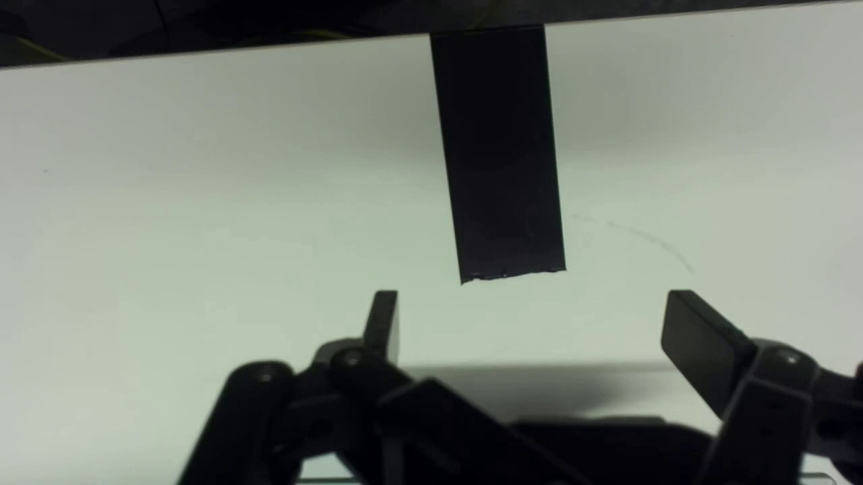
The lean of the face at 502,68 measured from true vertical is 89 deg.
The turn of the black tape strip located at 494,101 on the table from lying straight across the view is 82 deg.
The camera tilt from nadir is 12 deg.
